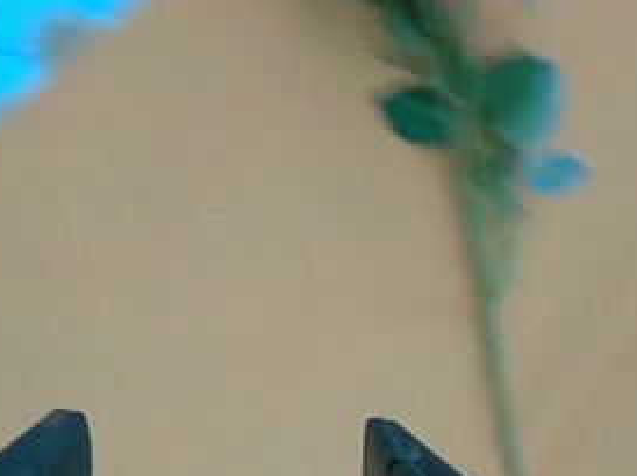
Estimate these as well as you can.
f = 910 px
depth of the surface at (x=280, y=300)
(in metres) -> The depth is 0.387 m.
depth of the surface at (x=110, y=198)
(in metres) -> The depth is 0.358 m.
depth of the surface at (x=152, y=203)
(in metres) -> The depth is 0.366 m.
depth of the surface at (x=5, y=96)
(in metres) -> The depth is 0.344 m.
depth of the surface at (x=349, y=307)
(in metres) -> The depth is 0.402 m.
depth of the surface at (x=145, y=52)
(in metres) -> The depth is 0.373 m.
